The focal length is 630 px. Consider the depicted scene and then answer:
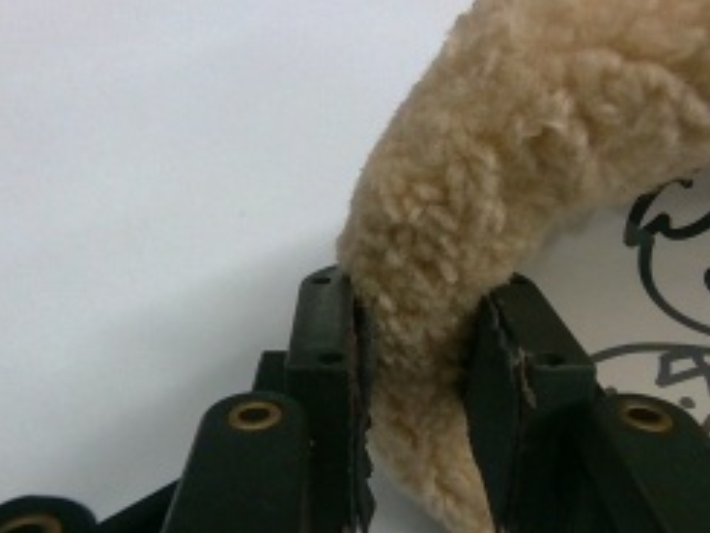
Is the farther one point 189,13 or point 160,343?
point 189,13

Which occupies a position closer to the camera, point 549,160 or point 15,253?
point 549,160

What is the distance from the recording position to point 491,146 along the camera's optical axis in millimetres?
88

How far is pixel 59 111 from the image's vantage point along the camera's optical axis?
0.214 m

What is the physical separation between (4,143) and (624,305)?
0.192 m

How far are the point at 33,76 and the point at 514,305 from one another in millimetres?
202

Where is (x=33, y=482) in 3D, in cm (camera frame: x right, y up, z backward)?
(-7.6, -5.1, -14.5)

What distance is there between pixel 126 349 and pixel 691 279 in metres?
0.134

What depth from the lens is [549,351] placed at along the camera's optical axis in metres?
0.081

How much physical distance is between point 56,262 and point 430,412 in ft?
0.405

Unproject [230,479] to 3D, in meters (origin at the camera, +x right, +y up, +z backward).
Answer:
(-0.013, -0.022, -0.063)

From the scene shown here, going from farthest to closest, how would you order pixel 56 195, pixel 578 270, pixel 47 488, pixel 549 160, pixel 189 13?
pixel 189 13 > pixel 56 195 > pixel 47 488 > pixel 578 270 > pixel 549 160

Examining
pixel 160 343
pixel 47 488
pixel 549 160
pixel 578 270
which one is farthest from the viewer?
pixel 160 343

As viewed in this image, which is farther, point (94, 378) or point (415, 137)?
point (94, 378)

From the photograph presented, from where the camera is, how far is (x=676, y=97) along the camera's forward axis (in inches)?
3.15

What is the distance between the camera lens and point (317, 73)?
228 millimetres

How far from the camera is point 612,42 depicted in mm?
81

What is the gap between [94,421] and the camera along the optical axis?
0.504 feet

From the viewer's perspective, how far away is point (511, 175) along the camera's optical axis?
0.293 ft

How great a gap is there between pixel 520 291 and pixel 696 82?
0.036 m

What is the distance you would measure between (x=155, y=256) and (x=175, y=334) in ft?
0.089

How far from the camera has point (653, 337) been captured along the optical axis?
0.432 feet

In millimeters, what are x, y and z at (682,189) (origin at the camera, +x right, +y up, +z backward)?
(53, 12, -103)
